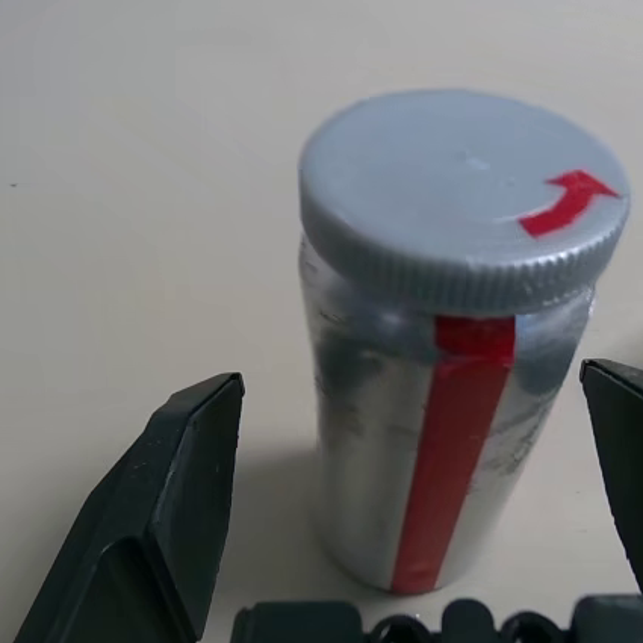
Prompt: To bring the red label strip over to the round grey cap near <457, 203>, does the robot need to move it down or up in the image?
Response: Up

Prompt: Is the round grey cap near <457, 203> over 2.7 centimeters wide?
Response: Yes

